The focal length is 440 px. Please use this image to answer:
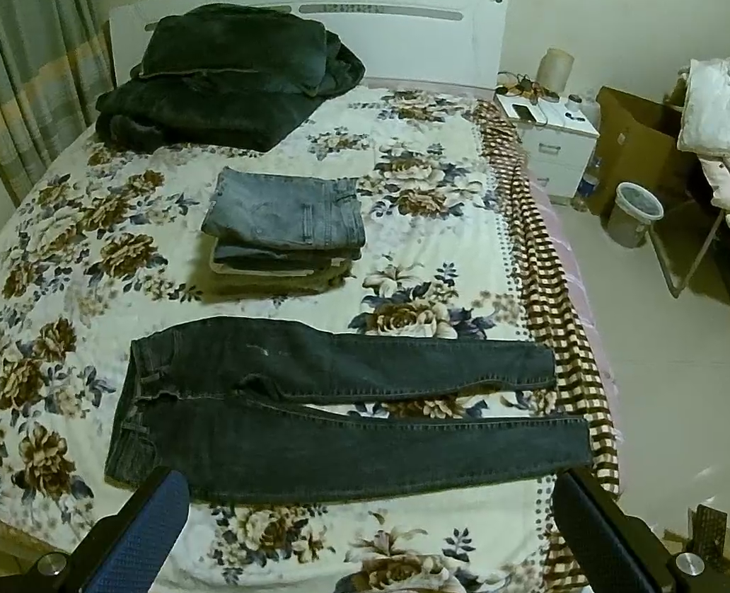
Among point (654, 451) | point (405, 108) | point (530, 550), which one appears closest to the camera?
point (530, 550)

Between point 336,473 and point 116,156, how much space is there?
1346 millimetres

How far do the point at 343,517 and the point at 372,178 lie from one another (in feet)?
3.12

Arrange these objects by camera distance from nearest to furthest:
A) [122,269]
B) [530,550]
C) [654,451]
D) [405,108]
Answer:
[530,550] → [122,269] → [654,451] → [405,108]

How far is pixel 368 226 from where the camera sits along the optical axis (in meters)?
1.14

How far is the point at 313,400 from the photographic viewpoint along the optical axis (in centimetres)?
81.3

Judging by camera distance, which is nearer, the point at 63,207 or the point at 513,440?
the point at 513,440

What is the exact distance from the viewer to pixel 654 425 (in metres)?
1.35

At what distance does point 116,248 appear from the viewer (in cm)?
106.3

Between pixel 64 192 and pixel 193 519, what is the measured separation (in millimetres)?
1205

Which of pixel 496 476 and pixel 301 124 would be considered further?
pixel 301 124

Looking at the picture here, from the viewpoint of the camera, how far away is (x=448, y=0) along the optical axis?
1.62m

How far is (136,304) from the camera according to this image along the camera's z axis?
0.95 m

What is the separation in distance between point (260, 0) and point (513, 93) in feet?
4.11

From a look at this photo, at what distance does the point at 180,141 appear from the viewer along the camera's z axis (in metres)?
1.39

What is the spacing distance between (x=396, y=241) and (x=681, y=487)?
1.36 metres

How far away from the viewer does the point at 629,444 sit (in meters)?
1.31

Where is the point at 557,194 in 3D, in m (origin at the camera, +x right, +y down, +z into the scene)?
(0.974, -0.536, 2.044)

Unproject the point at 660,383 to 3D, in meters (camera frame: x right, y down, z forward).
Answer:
(1.211, 0.323, 1.472)

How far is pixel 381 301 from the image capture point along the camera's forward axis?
0.97 m

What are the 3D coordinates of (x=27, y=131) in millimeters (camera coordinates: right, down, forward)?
(-1378, -725, 1313)

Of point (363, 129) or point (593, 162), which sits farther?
point (593, 162)

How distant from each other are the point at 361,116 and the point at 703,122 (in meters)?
1.46
